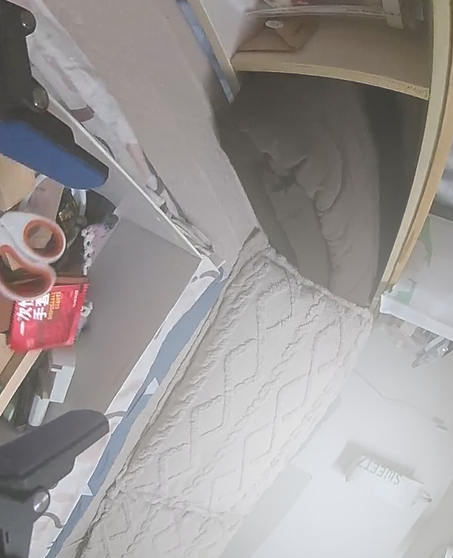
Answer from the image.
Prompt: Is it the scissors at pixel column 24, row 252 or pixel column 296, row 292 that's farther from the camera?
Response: Pixel column 296, row 292.

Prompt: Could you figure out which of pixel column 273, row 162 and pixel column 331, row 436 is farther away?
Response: Pixel column 331, row 436.

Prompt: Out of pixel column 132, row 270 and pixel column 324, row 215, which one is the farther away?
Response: Pixel column 324, row 215.

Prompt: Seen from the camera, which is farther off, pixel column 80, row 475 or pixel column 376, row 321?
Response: Pixel column 376, row 321.

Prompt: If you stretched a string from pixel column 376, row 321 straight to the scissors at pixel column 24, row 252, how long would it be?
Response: Approximately 81.5 centimeters.

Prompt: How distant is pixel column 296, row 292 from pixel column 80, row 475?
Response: Approximately 54.2 centimeters.

